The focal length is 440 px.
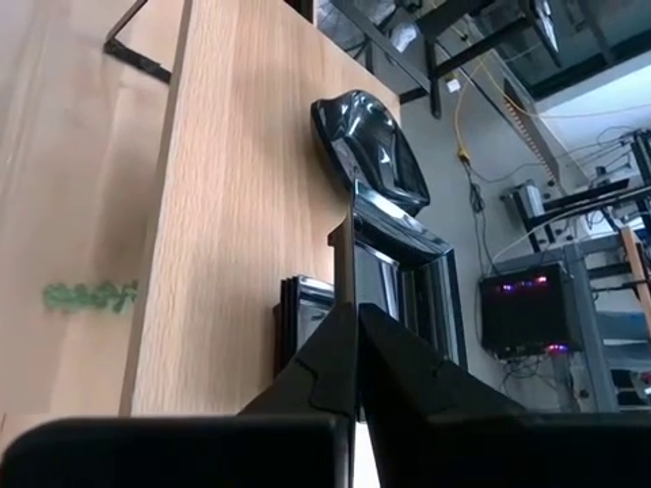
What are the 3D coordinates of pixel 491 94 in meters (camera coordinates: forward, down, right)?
(4.077, -1.386, 1.535)

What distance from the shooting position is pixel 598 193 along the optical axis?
3493 mm

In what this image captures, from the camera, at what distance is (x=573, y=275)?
2.547 metres

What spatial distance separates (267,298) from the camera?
0.696 feet

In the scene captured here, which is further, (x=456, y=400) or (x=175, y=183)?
(x=175, y=183)

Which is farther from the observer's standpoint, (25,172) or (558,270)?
(558,270)

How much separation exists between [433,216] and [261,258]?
250.0cm

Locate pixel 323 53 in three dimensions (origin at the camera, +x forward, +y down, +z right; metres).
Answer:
(0.305, -0.132, -0.002)

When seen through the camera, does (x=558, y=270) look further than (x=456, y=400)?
Yes

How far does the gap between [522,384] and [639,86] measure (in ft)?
11.838

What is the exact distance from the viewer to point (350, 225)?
0.388ft

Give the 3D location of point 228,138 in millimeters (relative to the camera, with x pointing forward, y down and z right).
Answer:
(220, -53, -49)

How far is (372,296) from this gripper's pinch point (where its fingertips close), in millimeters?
14

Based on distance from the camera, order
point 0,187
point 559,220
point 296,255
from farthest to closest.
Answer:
point 559,220 → point 0,187 → point 296,255

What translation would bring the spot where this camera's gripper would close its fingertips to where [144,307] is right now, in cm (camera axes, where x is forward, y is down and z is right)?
(5.8, 0.6, -7.8)

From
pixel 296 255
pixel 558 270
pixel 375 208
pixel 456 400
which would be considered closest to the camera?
pixel 456 400

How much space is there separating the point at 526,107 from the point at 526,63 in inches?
18.26

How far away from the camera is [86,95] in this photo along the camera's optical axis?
0.323 metres

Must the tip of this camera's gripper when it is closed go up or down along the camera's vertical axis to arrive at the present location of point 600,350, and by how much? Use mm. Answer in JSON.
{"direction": "down", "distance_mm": 551}

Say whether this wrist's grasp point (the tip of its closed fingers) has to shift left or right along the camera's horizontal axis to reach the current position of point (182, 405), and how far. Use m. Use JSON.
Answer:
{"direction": "left", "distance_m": 0.064}

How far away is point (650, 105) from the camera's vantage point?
448.4 cm

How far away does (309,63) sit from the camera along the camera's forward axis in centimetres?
29.1

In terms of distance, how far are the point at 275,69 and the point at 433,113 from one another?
2.983 metres

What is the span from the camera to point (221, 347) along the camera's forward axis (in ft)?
0.610

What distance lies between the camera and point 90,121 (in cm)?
32.1

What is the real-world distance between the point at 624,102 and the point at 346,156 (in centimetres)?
553.0

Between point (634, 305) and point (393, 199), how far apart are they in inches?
118.20
